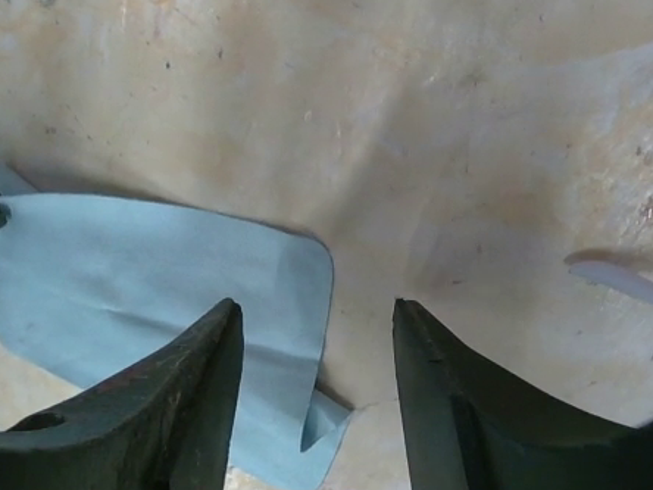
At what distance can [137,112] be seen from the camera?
165 mm

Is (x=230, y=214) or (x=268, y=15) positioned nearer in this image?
(x=268, y=15)

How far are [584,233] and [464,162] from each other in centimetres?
3.3

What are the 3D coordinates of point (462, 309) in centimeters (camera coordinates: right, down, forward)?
(3.6, 1.7, 15.4)

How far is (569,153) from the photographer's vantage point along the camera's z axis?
13.2 cm

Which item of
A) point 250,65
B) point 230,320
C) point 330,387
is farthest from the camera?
point 330,387

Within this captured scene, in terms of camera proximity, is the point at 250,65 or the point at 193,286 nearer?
the point at 250,65

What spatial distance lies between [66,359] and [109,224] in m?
0.060

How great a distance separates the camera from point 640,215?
0.132 m

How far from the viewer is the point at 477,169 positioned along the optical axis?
0.140m

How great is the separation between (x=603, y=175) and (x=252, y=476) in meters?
0.146

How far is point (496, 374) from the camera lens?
0.094 meters

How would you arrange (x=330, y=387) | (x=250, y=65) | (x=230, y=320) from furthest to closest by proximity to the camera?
(x=330, y=387)
(x=250, y=65)
(x=230, y=320)

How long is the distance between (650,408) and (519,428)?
0.100m

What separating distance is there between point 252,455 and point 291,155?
0.103 meters

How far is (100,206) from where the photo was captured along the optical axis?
0.587ft

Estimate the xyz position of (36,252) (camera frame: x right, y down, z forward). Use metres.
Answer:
(-0.097, 0.002, 0.194)

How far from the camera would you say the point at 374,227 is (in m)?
0.154

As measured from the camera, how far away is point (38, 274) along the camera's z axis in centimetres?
19.8

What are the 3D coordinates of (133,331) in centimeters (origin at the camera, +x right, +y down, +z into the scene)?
(-6.4, 2.9, 19.2)

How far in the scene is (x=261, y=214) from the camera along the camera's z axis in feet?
0.536

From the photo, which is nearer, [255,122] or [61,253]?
[255,122]

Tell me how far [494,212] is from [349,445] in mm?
87
